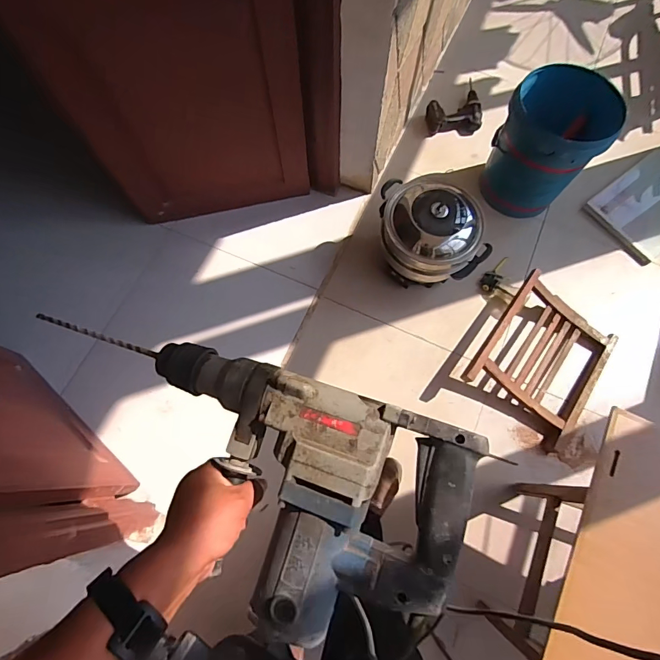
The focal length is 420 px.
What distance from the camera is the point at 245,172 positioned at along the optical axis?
1317mm

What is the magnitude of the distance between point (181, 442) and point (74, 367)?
1.289 ft

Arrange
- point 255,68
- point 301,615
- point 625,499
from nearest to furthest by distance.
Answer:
point 301,615 → point 625,499 → point 255,68

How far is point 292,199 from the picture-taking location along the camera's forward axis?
1.491 m

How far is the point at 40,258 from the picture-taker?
4.043 ft

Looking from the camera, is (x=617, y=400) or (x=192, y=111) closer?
(x=192, y=111)

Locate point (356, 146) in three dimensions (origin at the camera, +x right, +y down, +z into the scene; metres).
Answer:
(0.082, -0.565, 1.286)

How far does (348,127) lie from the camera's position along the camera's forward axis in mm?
1224

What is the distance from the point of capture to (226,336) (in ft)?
4.265

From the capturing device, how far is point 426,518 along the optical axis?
395 millimetres

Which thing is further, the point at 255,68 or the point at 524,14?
the point at 524,14

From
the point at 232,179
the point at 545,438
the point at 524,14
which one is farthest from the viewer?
the point at 524,14

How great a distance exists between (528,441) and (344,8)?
1.194 m

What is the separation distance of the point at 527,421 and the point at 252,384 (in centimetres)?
102.8

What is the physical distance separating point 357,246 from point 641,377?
0.971 m

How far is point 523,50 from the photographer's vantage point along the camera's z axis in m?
1.677

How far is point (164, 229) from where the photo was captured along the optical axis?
138.2 cm

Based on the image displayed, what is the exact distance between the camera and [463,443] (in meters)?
0.400

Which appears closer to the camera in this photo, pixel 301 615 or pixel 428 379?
pixel 301 615

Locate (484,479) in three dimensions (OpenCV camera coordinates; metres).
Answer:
(0.450, 0.434, 1.214)

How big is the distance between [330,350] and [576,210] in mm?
1033

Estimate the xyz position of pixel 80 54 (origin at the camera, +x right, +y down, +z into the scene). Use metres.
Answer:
(-0.553, -0.612, 0.926)

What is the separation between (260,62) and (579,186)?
4.038 feet
